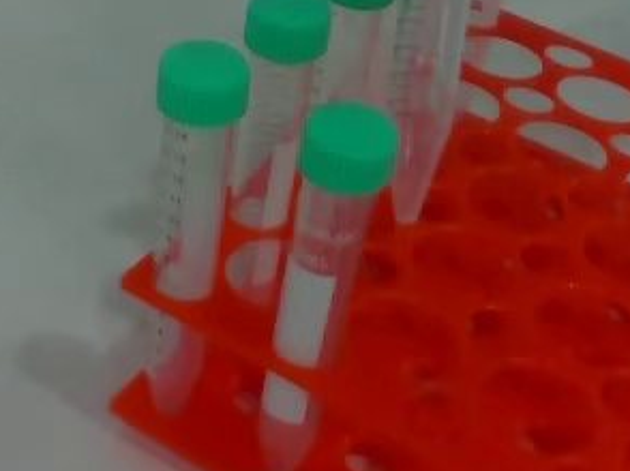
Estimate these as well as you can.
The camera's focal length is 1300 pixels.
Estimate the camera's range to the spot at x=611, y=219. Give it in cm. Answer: Around 37.0 centimetres.
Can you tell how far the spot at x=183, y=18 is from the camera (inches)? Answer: Around 19.7 inches.
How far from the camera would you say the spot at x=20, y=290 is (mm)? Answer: Around 367 millimetres.
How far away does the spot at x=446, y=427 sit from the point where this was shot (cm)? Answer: Around 29.3 centimetres.
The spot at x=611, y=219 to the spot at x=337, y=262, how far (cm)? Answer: Around 12.2 centimetres.
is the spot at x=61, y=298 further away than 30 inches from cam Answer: No.
